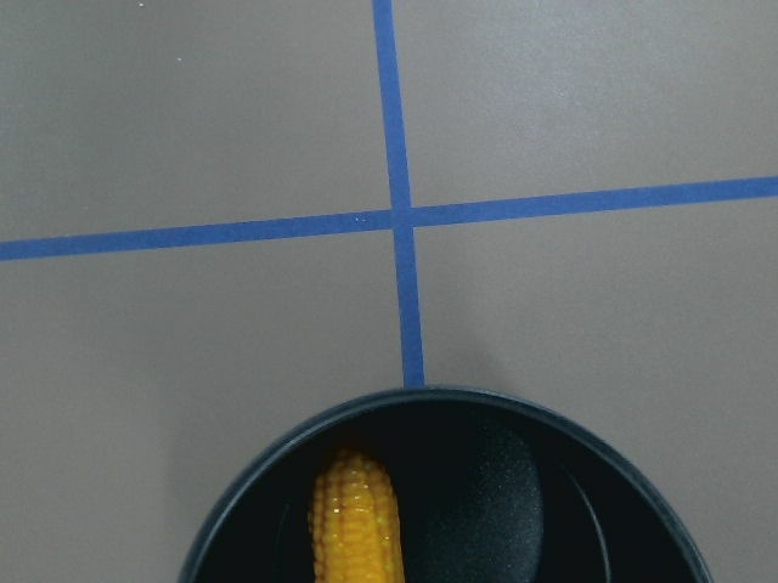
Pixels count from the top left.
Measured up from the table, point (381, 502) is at 2.5 cm.
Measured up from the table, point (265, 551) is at 1.9 cm.
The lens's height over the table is 27.2 cm.
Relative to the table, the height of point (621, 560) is 2.0 cm.
